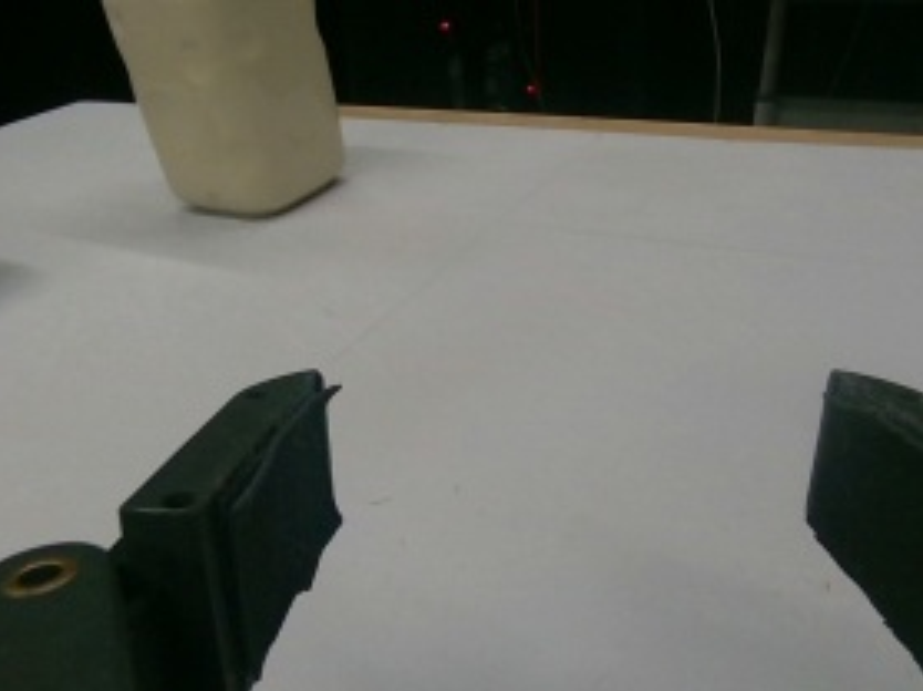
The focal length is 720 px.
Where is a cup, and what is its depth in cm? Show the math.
Position in the image: (234, 101)
Endpoints: (145, 119), (331, 72)
Size in pixels = √((331 − 145)² + (119 − 72)²) = 192 px
Actual size ≈ 9.8 cm
Depth = focal length × actual size ÷ size in pixels = 720 × 9.8 ÷ 192 = 36.8 cm
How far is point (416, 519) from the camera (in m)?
0.194
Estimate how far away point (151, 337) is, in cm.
28.8
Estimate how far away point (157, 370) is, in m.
0.266
